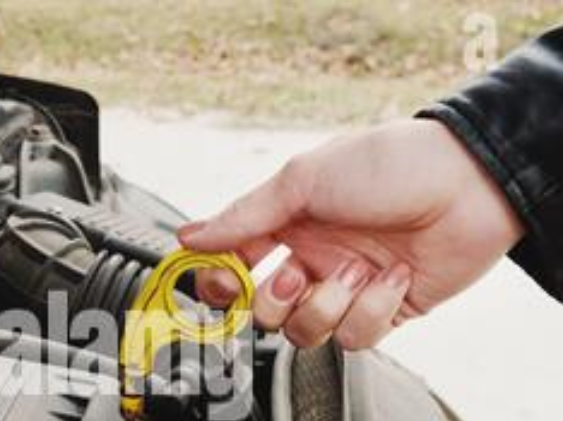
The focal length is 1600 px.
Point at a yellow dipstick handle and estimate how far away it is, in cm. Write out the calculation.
Location: (172, 321)
Edges: (123, 414), (234, 256)
Apparent size = √((234 - 123)² + (414 - 256)²) = 193 px
Actual size ≈ 9.1 cm
Depth = focal length × actual size / apparent size = 1600 × 9.1 / 193 = 75.4 cm
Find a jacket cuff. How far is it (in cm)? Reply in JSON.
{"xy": [520, 203], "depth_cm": 77.4}
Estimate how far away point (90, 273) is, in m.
0.99
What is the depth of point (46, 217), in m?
1.03
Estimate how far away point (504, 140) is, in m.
0.77
